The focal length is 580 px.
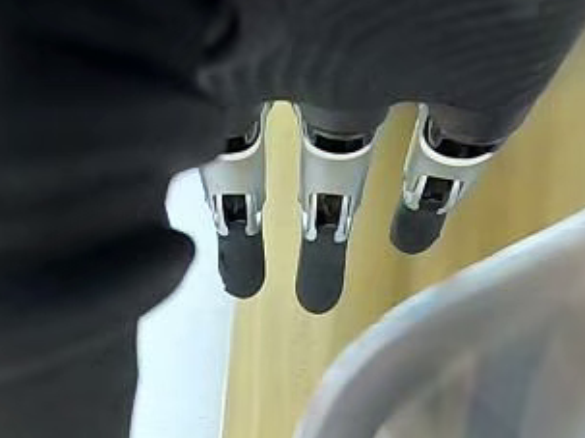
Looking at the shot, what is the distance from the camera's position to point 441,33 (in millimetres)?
68

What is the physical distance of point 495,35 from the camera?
2.74 inches

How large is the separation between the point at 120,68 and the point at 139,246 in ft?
0.054

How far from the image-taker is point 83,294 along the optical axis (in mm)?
52

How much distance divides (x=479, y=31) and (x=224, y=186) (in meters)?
0.071

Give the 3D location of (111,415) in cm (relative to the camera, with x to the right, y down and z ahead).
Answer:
(-1.9, 2.1, 5.8)

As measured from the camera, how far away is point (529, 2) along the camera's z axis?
65 millimetres

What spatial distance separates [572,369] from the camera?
150 mm

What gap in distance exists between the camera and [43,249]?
50mm

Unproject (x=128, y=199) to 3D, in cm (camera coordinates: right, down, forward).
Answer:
(-1.5, -0.2, 5.5)

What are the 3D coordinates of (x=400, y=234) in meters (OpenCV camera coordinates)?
(0.029, 0.005, 0.160)

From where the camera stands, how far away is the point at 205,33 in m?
0.056

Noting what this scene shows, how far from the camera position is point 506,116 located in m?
0.092

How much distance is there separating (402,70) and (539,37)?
0.051 feet

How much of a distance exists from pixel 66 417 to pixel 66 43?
33mm

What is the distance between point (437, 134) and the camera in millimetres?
116

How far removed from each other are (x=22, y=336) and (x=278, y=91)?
0.044 metres
